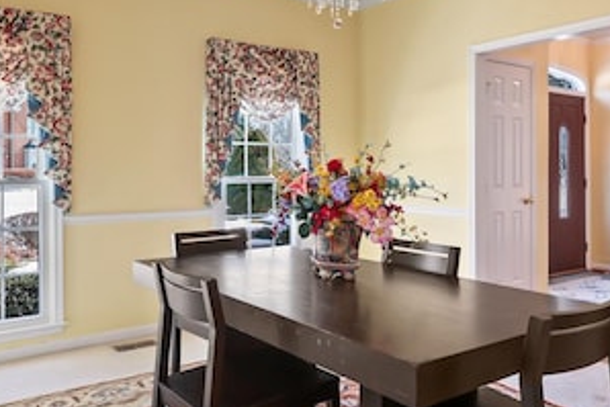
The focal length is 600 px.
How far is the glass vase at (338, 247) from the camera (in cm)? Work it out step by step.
Endpoints: (335, 221), (335, 278)
Physical size: about 23.2 cm
Apparent size = 278 - 221 = 57 px
Distance = focal length * physical size / apparent size = 600 * 23.2 / 57 = 244.2 cm
